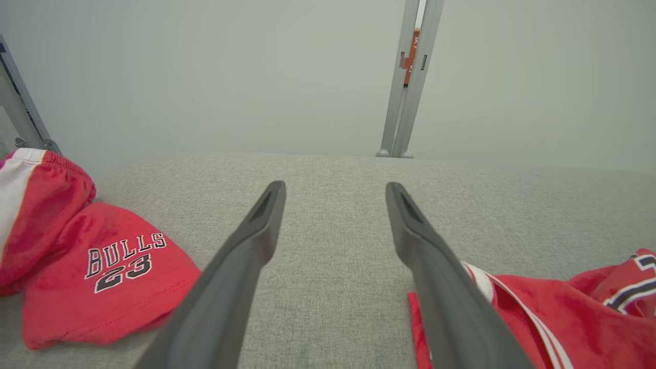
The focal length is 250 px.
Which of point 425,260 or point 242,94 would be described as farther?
point 242,94

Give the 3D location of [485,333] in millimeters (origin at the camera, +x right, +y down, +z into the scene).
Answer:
(34, 34, 52)

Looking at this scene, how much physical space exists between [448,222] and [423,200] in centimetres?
4.1

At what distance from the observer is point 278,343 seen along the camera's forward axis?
167mm

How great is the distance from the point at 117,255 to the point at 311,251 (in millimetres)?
168

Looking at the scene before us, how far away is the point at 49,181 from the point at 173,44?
50.6 centimetres

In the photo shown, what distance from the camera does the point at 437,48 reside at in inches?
22.89

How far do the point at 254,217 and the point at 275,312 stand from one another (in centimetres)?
13.4

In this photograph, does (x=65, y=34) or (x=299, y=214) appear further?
(x=65, y=34)

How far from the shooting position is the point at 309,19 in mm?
558

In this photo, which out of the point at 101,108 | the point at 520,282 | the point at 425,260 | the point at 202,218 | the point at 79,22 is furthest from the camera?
the point at 101,108

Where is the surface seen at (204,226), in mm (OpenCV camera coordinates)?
(-125, 52, 254)

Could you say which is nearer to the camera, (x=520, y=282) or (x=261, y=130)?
(x=520, y=282)

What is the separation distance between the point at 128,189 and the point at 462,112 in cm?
72.6

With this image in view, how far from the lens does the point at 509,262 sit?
9.02 inches

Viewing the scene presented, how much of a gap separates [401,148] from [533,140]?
0.37m

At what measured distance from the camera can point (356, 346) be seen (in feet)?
0.55

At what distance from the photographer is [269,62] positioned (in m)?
0.61

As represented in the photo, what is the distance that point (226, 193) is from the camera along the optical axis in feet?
1.00

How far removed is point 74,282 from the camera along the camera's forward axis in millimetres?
179

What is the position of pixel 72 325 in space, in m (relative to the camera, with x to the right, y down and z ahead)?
(-0.166, 0.098, 0.152)

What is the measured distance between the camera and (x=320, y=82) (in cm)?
62.9

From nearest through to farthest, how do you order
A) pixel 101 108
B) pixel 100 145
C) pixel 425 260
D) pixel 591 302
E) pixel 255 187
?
pixel 425 260, pixel 591 302, pixel 255 187, pixel 101 108, pixel 100 145
